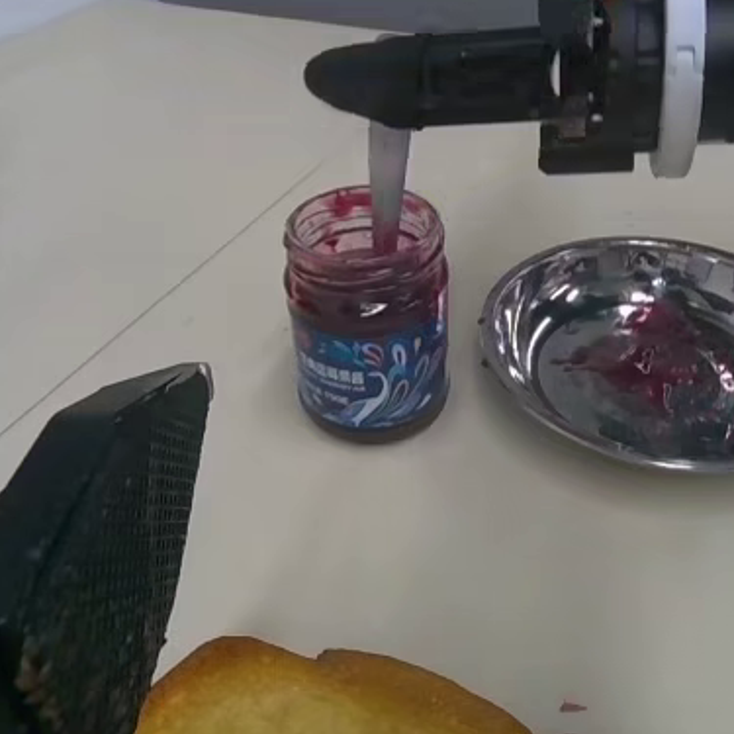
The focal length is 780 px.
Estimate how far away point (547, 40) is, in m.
0.200
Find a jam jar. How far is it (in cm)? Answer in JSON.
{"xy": [365, 306], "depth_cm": 24.4}
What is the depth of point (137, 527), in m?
0.075
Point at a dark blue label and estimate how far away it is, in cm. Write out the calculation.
Position in the image: (361, 382)
Endpoints: (300, 374), (445, 372)
Size in pixels = √((445 - 300)² + (374 - 372)²) = 145 px
Physical size ≈ 5.1 cm
Distance = focal length × physical size / size in pixels = 780 × 5.1 / 145 = 27.4 cm
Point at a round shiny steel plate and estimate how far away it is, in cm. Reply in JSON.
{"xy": [621, 339], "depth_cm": 32.4}
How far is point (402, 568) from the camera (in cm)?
24.2
